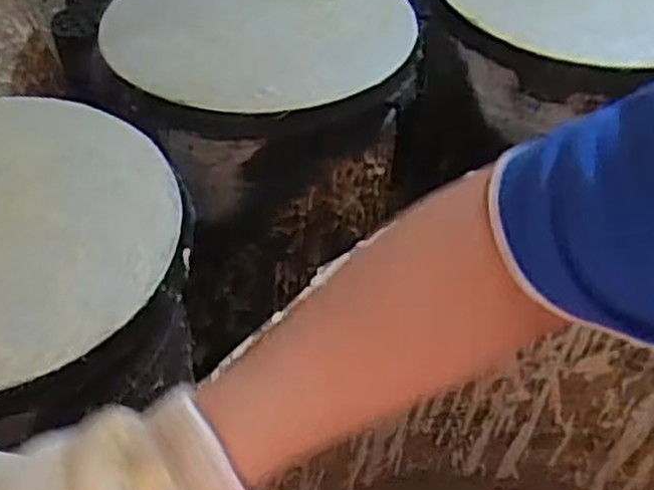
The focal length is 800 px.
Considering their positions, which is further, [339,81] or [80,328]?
[339,81]

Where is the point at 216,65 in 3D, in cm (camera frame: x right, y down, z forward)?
(-13.1, -20.7, 91.3)

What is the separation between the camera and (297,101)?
881mm

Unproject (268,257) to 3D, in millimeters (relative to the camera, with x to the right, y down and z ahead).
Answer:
(-82, 17, 1063)

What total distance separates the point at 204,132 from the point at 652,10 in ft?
2.024

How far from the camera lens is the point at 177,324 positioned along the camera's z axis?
0.837 metres

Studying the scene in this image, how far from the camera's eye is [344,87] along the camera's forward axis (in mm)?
912

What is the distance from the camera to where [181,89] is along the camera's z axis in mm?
881

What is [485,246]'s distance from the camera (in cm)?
38.1

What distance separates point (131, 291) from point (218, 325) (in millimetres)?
449

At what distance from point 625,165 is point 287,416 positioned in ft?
0.579

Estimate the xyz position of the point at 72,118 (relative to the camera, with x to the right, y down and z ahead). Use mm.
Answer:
(-279, -138, 843)

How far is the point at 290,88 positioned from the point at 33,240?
0.341 metres

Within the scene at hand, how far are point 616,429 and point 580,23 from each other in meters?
0.679

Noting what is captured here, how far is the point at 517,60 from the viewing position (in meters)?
1.003

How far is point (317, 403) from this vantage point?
0.366 m

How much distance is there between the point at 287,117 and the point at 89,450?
592 mm

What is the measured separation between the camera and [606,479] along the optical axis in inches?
57.77

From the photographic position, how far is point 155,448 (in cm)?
34.7
